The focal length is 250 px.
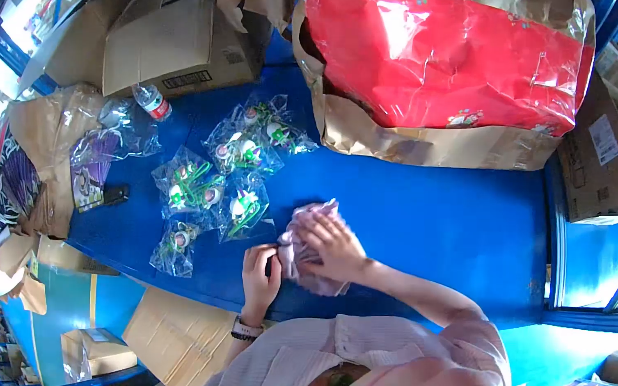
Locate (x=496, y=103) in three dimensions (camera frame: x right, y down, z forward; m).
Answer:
(0.271, -0.134, 0.275)

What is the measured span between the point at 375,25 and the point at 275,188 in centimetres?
35.8

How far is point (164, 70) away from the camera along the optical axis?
387 millimetres

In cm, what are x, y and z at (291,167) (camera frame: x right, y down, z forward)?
(-3.5, -5.2, 50.8)

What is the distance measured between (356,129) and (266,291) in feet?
1.058

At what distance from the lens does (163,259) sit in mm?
468

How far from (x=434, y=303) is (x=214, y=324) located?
0.724m

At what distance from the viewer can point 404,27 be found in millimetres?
222

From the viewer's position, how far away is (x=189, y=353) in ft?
2.198

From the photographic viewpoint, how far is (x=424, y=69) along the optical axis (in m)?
0.253

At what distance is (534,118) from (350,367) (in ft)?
1.478

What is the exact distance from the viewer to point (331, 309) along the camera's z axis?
1.359 ft

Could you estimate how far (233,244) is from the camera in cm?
48.7

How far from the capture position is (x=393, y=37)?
0.750ft

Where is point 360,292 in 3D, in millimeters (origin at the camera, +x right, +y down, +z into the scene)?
(94, 181, 425)

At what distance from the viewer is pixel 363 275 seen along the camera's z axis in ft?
1.305
